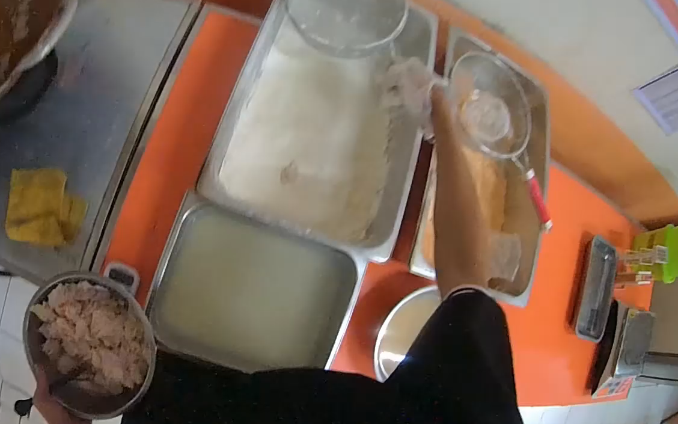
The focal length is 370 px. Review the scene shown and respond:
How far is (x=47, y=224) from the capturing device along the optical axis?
50.8cm

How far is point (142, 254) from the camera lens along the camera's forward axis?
1.923ft

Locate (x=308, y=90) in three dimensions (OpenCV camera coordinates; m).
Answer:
(-0.055, -0.241, 0.712)

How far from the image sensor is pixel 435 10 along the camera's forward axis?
2.452 ft

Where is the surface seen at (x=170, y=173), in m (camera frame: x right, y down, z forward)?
(-0.306, -0.070, 0.622)

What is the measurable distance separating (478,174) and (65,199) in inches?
35.91

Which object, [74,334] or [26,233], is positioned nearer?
[74,334]

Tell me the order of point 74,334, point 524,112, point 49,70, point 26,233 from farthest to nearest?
point 524,112
point 49,70
point 26,233
point 74,334

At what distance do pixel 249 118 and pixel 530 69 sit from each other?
26.95 inches

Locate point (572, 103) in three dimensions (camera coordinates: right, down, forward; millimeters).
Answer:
(641, -258, 808)

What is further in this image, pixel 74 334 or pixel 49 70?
pixel 49 70

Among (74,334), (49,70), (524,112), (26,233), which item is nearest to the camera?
(74,334)

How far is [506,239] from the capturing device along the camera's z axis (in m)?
0.704

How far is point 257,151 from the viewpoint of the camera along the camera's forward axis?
0.677 metres

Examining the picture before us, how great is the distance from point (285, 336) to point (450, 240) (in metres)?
0.360

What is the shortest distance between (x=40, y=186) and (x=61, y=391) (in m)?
0.410

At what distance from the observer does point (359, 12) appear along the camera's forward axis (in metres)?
0.656

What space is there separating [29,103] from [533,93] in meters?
1.131

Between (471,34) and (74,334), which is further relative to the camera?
(471,34)

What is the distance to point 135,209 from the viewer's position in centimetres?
59.1

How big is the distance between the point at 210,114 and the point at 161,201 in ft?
0.641

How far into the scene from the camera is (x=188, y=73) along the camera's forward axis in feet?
2.158

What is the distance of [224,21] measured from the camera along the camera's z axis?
27.14 inches
